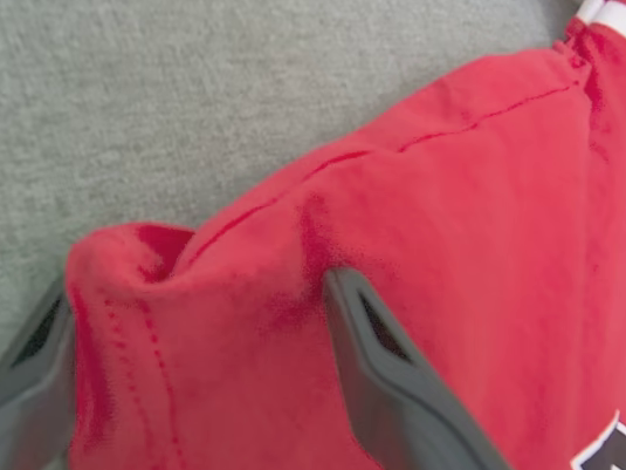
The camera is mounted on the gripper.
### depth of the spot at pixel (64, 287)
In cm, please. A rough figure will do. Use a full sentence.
The spot at pixel (64, 287) appears at a camera distance of 9 cm.

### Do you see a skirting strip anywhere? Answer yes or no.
No

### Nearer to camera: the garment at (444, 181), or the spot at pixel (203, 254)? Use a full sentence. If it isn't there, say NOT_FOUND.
Between the garment at (444, 181) and the spot at pixel (203, 254), the one that comes first in depth is the spot at pixel (203, 254).

